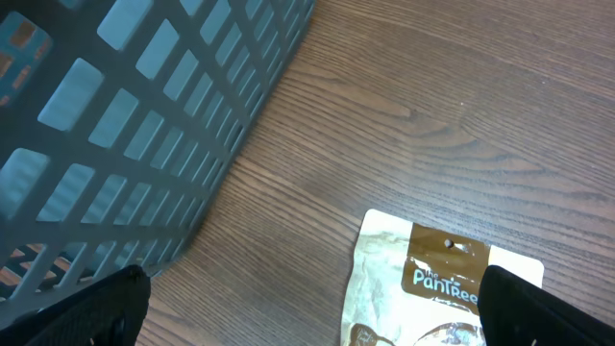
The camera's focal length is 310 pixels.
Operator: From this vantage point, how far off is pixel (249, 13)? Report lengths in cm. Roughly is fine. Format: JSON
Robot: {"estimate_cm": 19}
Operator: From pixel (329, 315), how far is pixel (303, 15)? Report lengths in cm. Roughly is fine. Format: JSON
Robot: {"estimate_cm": 27}
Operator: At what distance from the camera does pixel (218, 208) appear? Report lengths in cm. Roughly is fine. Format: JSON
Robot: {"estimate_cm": 31}
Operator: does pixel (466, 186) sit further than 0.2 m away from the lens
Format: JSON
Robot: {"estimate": true}
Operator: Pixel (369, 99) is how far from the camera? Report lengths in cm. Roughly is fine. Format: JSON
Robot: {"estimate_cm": 32}
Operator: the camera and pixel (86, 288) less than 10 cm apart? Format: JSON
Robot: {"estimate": true}
